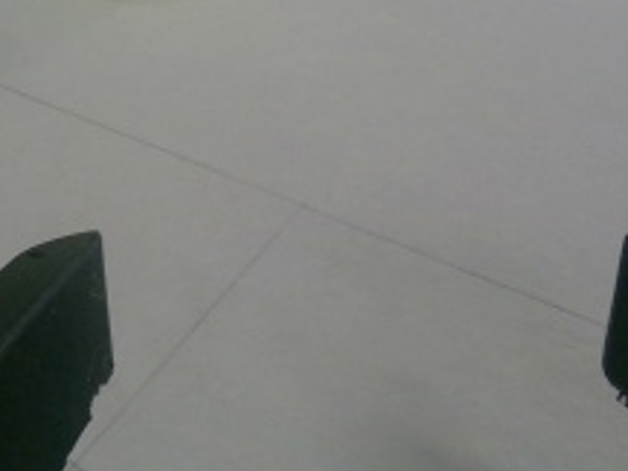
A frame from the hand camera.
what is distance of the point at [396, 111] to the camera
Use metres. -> The point at [396, 111] has a depth from the camera of 0.214 m.
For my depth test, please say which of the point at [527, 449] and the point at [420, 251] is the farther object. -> Of the point at [527, 449] and the point at [420, 251], the more distant from the viewpoint is the point at [420, 251].
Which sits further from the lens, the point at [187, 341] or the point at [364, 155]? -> Between the point at [364, 155] and the point at [187, 341], the more distant from the lens is the point at [364, 155].
